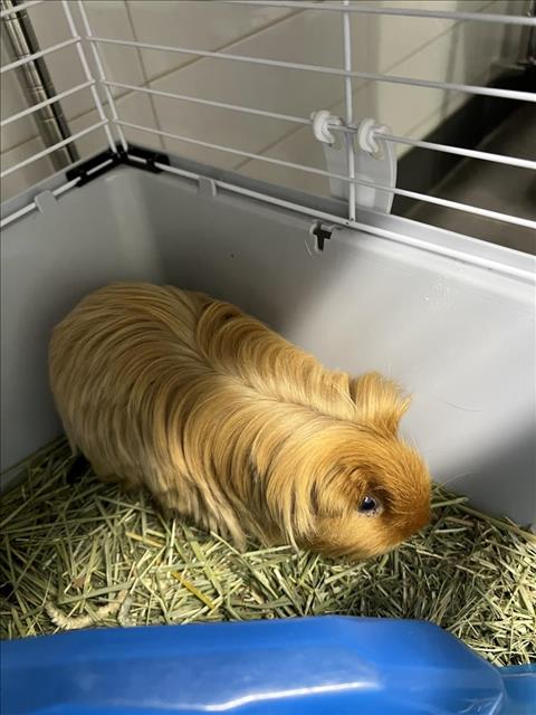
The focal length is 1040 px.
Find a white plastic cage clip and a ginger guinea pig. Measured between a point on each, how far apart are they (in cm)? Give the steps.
White plastic cage clip: pixel (364, 160), depth: about 61.4 cm
Ginger guinea pig: pixel (233, 421), depth: about 60.2 cm
Offset across the image: about 17.1 cm
Depth offset = 61.4 - 60.2 = 1.2 cm
Total distance = sqrt(offset across the image^2 + depth offset^2) = sqrt(17.1^2 + 1.2^2) = 17.1 cm
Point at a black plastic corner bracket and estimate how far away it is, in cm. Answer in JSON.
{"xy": [116, 161], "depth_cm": 74.4}
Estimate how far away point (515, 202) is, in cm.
89.2
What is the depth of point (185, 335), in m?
0.670
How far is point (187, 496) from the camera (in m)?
0.650
